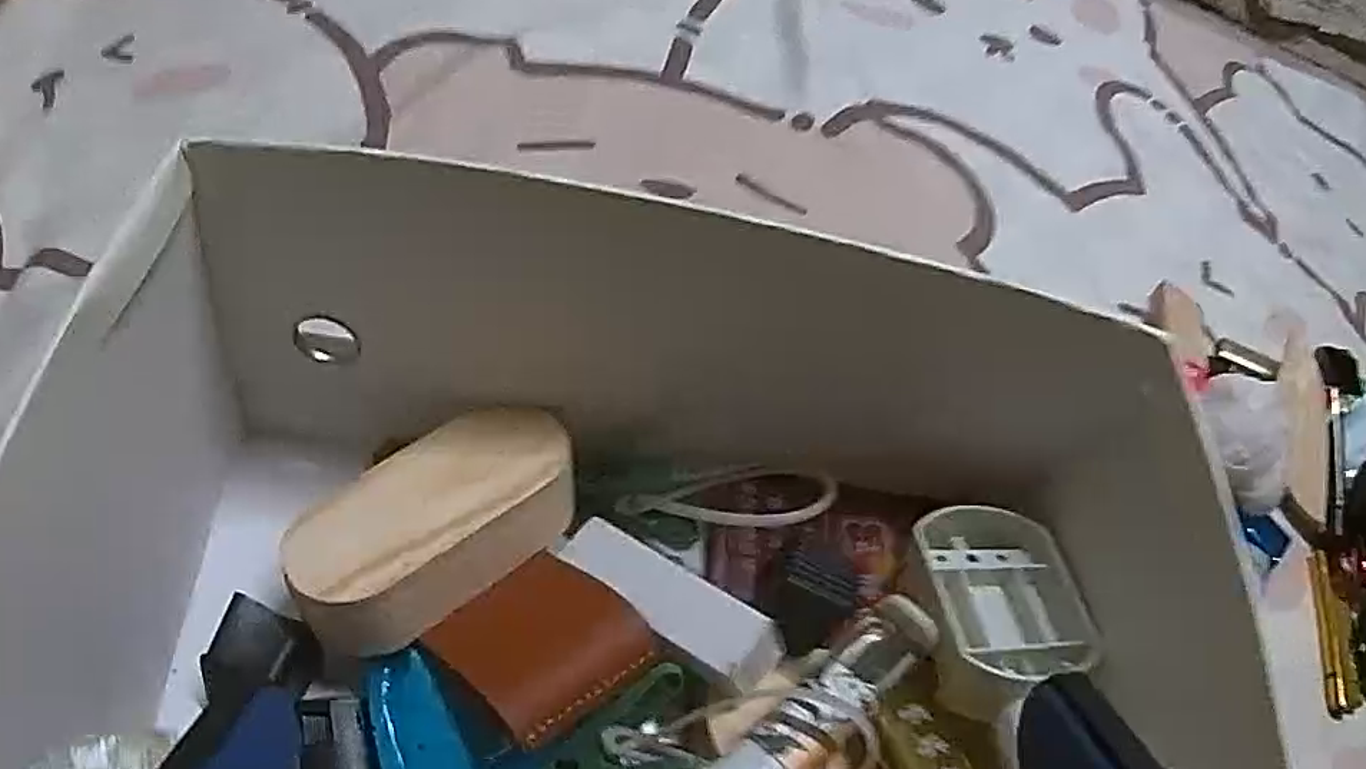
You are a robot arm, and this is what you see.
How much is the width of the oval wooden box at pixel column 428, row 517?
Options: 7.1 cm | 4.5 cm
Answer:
4.5 cm
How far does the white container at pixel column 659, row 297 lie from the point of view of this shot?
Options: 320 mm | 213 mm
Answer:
213 mm
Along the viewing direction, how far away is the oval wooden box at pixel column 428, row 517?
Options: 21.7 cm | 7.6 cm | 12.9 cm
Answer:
21.7 cm
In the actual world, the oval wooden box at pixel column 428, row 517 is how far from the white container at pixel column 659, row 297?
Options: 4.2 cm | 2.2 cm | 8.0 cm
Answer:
8.0 cm
